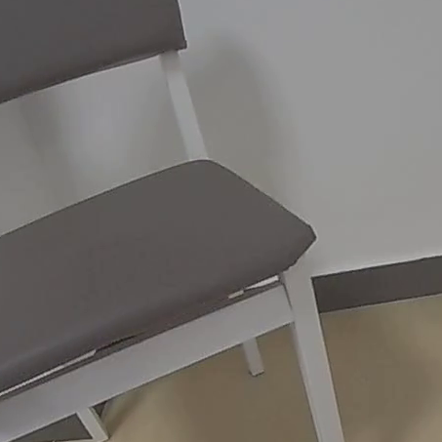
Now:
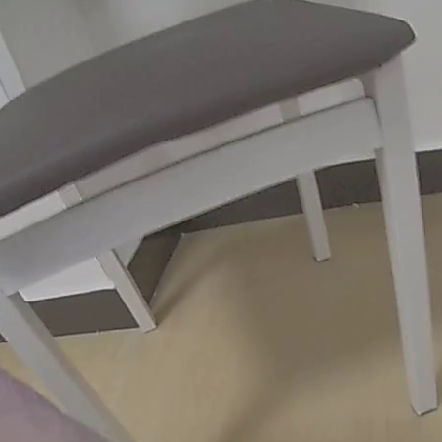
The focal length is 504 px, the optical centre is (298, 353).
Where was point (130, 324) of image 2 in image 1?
[85, 437]
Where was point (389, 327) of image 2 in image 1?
[316, 437]
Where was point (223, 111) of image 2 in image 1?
[166, 313]
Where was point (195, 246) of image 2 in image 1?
hidden
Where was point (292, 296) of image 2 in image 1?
[229, 410]
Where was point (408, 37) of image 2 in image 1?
[310, 238]
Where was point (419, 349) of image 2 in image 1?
out of view
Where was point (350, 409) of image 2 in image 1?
out of view
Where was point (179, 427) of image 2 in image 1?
out of view
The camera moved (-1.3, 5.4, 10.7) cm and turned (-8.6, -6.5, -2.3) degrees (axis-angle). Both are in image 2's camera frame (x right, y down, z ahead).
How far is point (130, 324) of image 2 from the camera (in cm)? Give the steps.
In image 1: (85, 437)
Lens distortion: too large to triangulate
Depth ≈ 86.8 cm
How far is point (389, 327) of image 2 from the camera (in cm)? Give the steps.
In image 1: (316, 437)
Lens distortion: small
Corrected for the turn = (316, 437) rotated by (8.6, 6.5, 2.3) degrees = (371, 363)
Disparity in y = 363 - 327 = 36 px
Pixels from centre = 363 - 353 = 10 px
Depth = (focal length · move down - pixels from centre · move ahead) / disparity = (504 · 5.4 - 10 · 10.7) / 36 = (2721.6 - 107) / 36 = 2614.6 / 36 = 72.6 cm
